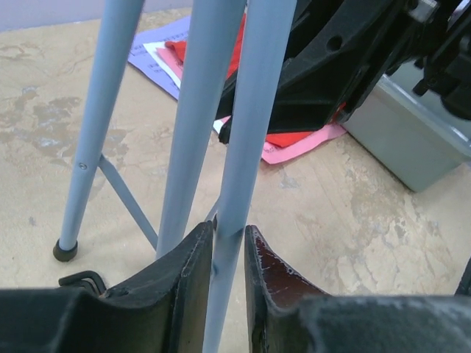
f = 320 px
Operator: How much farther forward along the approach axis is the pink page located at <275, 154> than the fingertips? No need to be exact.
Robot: 25 cm
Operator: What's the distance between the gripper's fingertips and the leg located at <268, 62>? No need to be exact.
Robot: 8 cm
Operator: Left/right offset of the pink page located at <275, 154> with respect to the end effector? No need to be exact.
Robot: 5 cm to the right
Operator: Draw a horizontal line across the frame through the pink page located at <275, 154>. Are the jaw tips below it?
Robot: yes
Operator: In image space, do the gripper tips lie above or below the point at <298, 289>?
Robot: above
